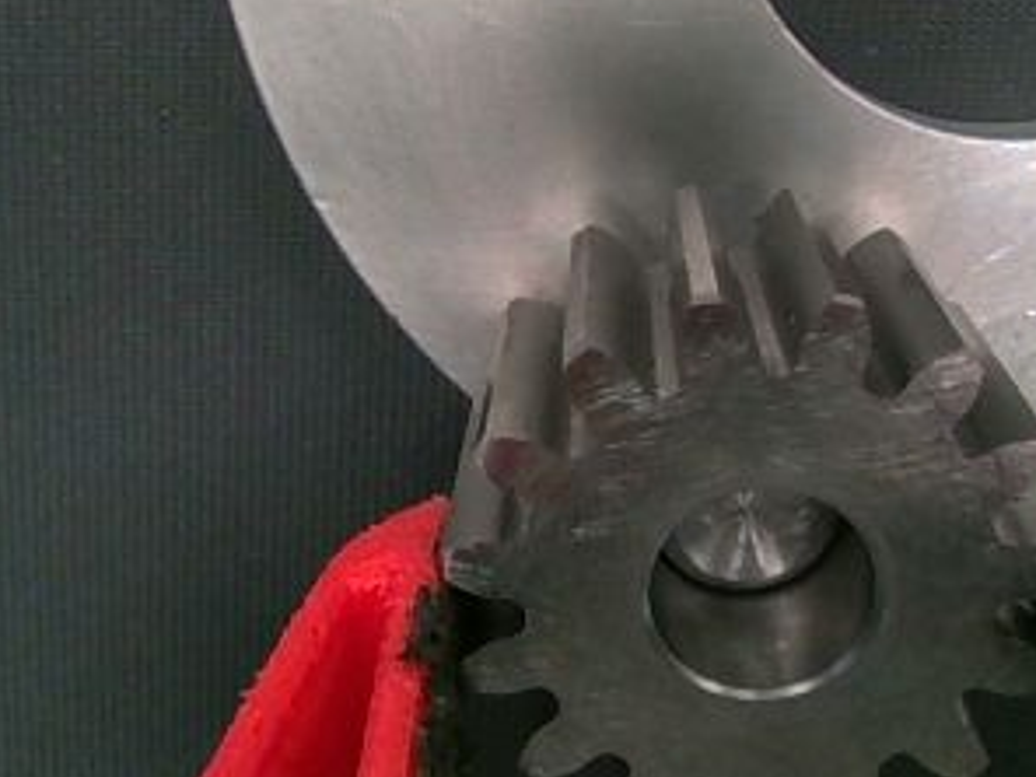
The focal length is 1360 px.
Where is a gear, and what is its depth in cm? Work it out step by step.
Location: (754, 477)
Opposite edges: (465, 443), (1019, 606)
Size in the image = √((1019 − 465)² + (606 − 443)²) = 577 px
Actual size ≈ 3.7 cm
Distance from the camera = focal length × actual size / size in the image = 1360 × 3.7 / 577 = 8.7 cm
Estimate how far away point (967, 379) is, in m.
0.082
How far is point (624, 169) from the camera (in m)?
0.116
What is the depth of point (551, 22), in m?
0.113
